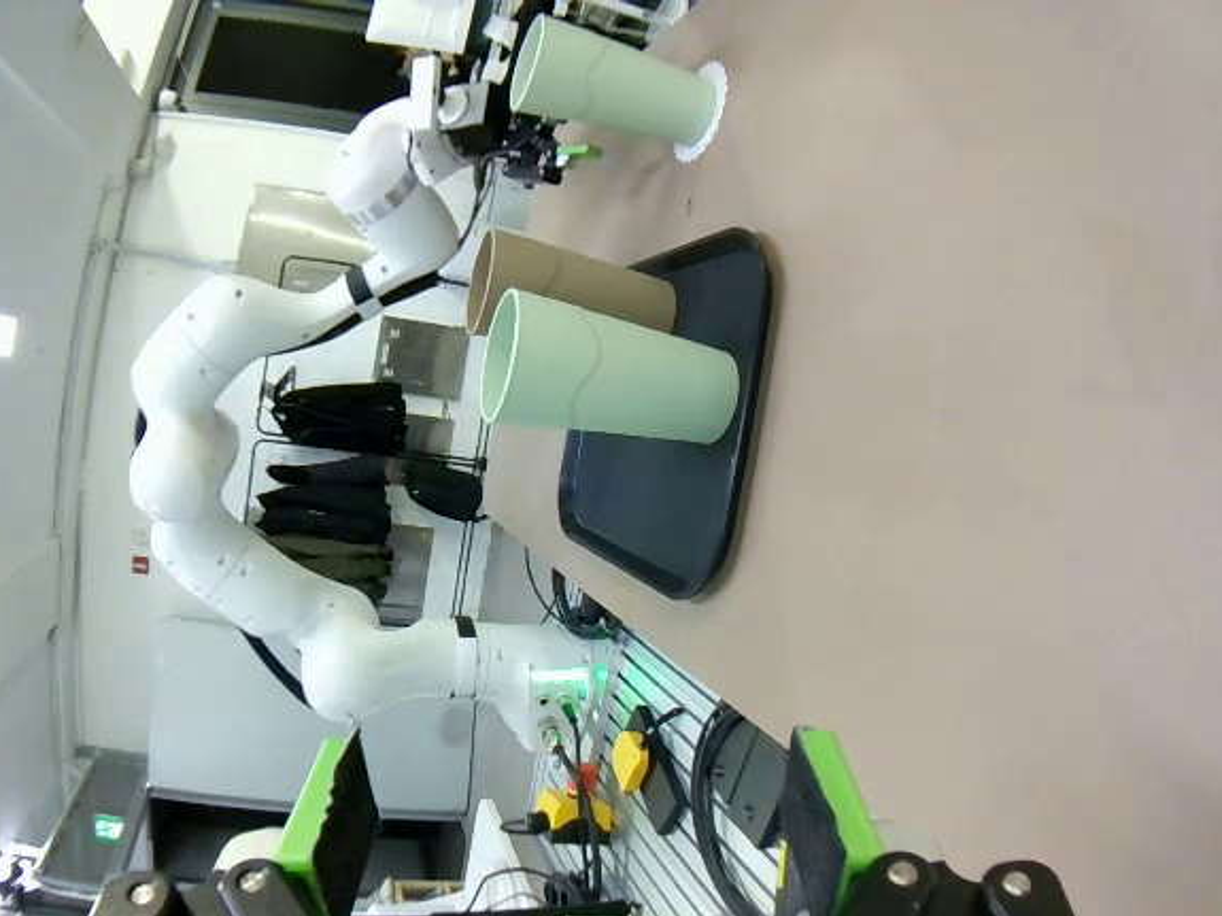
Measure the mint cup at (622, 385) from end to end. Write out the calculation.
Actual size ≈ 16.9 cm
Endpoints: (488, 352), (732, 413)
Apparent size = √((732 - 488)² + (413 - 352)²) = 252 px
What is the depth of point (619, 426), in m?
0.498
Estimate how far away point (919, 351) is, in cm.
34.4
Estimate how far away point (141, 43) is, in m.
3.312
